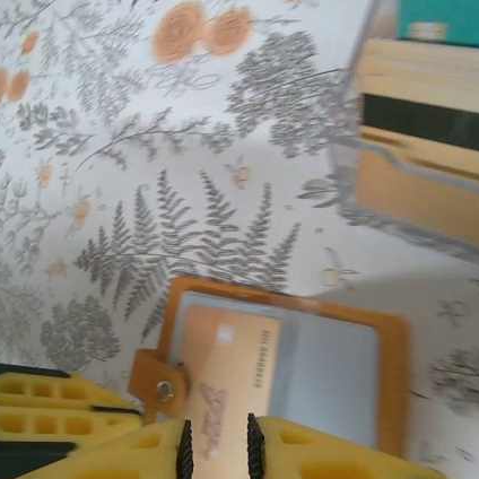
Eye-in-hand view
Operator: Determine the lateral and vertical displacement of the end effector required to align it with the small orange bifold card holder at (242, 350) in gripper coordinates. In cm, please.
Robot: You'd move 1.2 centimeters right and 4.6 centimeters down.
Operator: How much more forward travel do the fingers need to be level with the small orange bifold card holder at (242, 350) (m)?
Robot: About 0.097 meters, forward only.
